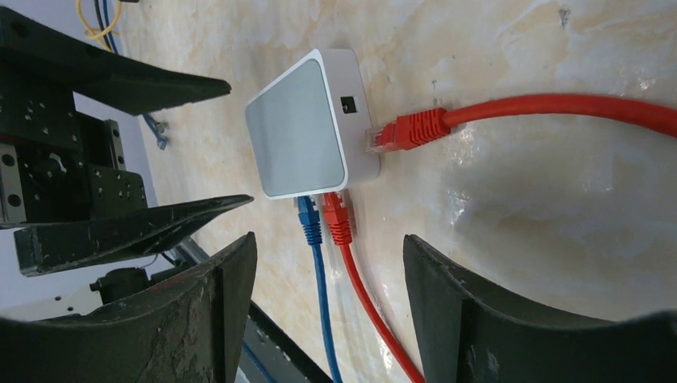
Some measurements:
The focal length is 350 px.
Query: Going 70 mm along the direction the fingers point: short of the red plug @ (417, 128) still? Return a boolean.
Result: false
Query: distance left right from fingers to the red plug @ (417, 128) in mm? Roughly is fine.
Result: right: 37
